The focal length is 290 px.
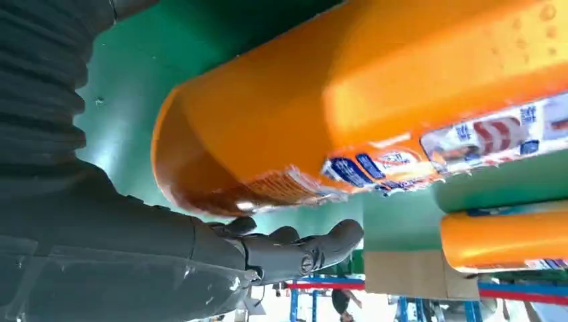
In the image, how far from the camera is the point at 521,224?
312 millimetres

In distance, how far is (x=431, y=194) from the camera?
32.5 centimetres

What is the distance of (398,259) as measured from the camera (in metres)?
0.687

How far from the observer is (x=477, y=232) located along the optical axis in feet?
1.106

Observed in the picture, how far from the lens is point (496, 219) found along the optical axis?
1.085 feet

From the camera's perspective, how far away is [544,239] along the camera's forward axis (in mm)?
295

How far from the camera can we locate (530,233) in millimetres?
303

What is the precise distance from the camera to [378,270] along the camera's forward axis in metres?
0.707

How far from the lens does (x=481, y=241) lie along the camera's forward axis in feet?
1.091
